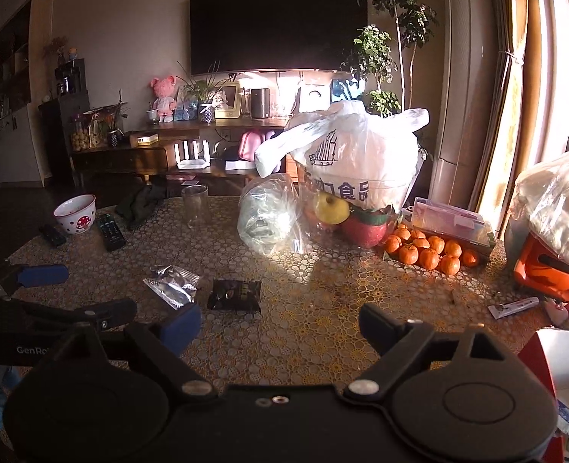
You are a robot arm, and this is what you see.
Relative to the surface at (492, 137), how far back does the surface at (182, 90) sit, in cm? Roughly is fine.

Estimated 76 cm.

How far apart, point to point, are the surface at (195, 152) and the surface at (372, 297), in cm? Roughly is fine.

Looks like 184 cm.

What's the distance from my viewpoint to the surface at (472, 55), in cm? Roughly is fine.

It's about 100 cm away.

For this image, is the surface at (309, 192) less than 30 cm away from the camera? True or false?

false

